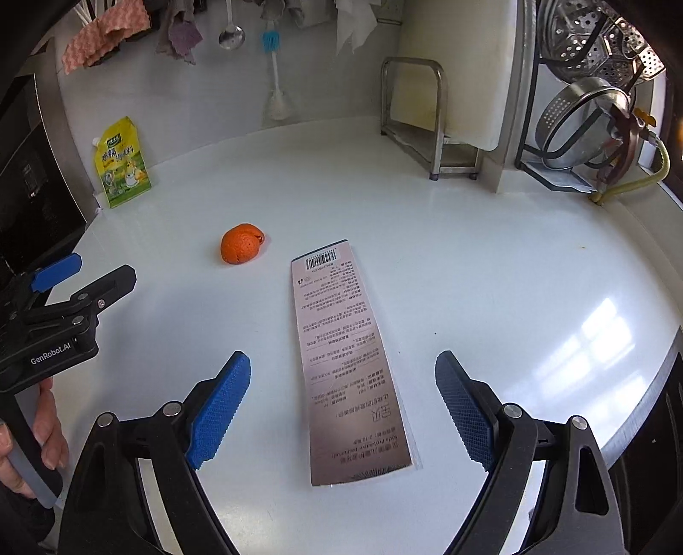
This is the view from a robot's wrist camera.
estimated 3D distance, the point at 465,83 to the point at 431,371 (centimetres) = 29.5
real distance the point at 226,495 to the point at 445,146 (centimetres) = 45.3
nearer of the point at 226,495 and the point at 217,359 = point at 226,495
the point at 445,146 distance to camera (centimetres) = 32.1
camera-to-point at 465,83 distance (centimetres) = 19.7
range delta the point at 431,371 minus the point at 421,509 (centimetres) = 5.7
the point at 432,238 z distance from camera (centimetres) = 24.7
